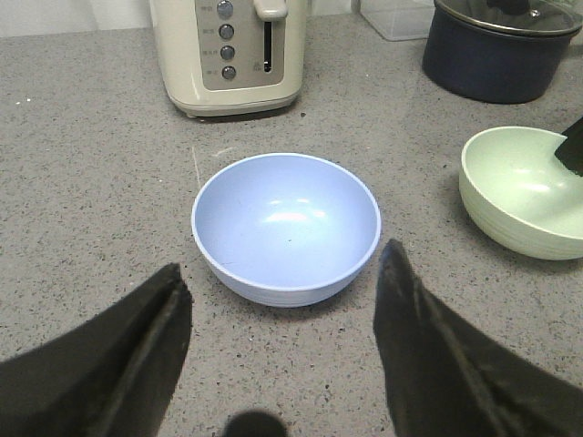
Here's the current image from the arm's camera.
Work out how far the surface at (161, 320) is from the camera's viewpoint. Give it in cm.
roughly 9.4 cm
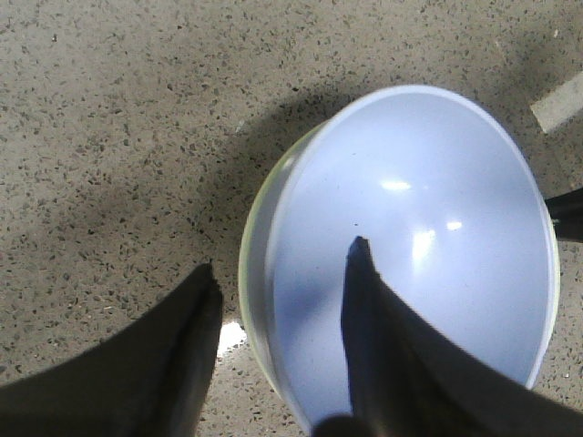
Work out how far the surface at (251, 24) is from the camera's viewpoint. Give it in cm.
roughly 22.3 cm
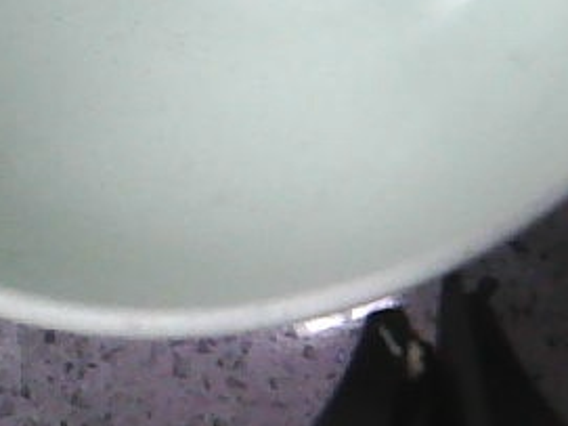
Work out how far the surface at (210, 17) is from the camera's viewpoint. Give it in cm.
roughly 15.1 cm
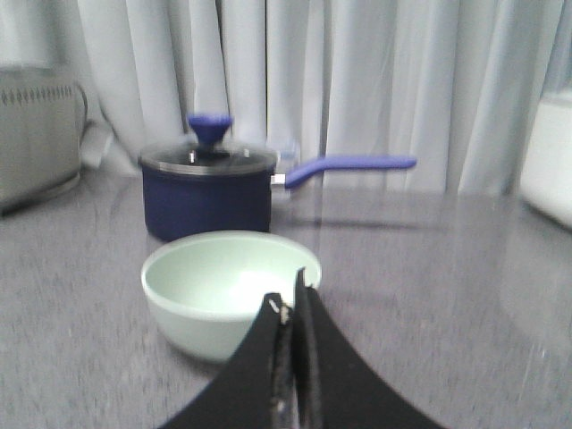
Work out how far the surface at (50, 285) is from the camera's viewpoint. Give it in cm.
roughly 41.1 cm
